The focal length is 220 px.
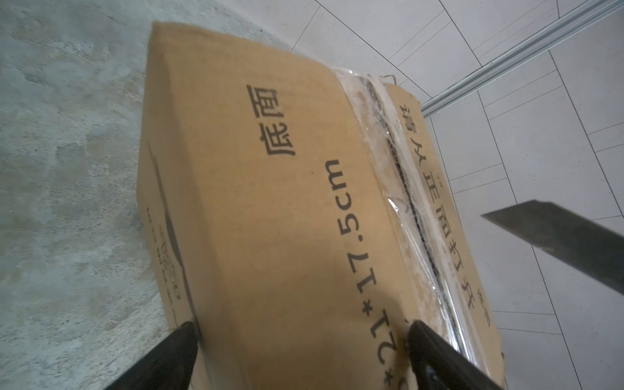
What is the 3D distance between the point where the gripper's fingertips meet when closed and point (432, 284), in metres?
0.077

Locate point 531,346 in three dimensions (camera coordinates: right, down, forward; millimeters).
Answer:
(527, 297, 496)

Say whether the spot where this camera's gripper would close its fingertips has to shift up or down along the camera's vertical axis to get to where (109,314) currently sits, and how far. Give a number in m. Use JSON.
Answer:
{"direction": "down", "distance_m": 0.030}

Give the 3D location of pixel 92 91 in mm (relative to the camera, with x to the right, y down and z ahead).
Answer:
(-201, -105, 209)

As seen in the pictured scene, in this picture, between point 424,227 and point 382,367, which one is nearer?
point 382,367

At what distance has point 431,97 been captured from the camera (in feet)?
2.153

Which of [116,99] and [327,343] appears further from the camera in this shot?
[116,99]

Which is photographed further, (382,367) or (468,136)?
(468,136)

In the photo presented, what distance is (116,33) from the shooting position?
0.771 feet

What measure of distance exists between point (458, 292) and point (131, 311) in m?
0.251

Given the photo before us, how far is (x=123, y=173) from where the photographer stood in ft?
0.680

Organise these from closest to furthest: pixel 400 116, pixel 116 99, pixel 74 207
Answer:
pixel 400 116
pixel 74 207
pixel 116 99

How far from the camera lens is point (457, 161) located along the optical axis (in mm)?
621

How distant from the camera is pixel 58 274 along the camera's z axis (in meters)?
0.167

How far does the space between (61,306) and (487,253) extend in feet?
2.548

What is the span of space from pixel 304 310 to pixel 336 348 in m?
0.018

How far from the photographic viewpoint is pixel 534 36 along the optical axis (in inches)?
19.05

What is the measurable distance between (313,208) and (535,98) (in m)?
0.719

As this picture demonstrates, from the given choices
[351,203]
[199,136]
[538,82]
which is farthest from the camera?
[538,82]

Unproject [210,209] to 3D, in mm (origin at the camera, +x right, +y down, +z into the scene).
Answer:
(-28, 1, 68)

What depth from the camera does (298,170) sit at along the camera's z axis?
86 millimetres

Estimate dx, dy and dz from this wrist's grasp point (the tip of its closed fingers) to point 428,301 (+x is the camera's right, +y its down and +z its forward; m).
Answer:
(0.067, -0.005, 0.019)

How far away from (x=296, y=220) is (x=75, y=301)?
0.205 meters

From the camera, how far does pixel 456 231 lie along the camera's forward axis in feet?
0.541

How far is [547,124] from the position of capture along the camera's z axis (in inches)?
19.19

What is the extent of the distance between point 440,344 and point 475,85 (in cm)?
74.2

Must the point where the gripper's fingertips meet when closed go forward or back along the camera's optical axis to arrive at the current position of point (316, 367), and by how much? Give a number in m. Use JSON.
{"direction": "back", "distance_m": 0.023}
